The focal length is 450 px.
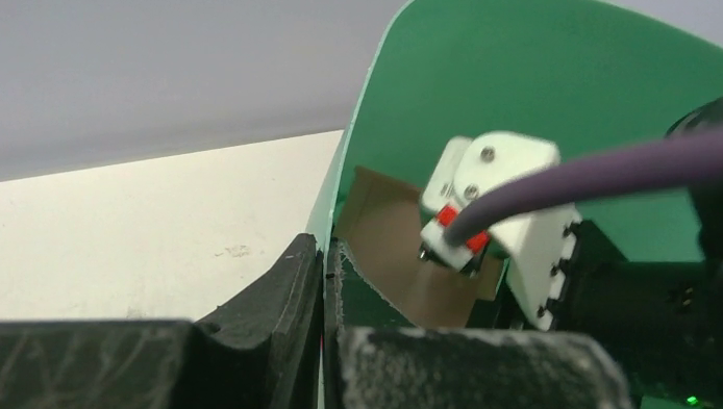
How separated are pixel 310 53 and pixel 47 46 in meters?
0.329

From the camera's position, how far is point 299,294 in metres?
0.094

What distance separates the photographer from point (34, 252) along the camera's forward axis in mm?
470

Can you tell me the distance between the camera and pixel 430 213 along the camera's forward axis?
0.185 metres

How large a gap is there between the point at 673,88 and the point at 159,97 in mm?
579

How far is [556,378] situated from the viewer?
1.24 inches

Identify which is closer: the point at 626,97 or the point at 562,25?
the point at 562,25

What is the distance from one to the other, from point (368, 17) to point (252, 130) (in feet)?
0.792

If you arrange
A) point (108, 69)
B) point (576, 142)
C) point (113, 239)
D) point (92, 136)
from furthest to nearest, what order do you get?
point (92, 136) > point (108, 69) > point (113, 239) > point (576, 142)

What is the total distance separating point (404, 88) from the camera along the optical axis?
8.06 inches

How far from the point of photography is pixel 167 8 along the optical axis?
52.9 cm

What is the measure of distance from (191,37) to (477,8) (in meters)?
0.481

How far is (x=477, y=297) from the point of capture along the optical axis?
210mm

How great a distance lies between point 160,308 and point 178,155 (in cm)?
26.4

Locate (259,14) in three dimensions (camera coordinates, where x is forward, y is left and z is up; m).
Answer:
(0.576, 0.133, 0.249)

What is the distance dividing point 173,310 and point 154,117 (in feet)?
1.016

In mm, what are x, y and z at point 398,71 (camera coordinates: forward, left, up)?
(192, -16, 57)

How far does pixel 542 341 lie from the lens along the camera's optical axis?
33mm

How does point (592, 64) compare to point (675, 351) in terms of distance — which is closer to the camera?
point (675, 351)

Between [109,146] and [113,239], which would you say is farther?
[109,146]

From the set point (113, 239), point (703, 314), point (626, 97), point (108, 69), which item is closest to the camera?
point (703, 314)

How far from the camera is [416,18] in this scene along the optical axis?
0.173 m

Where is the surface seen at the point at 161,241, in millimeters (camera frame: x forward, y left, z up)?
(499, 226, -42)
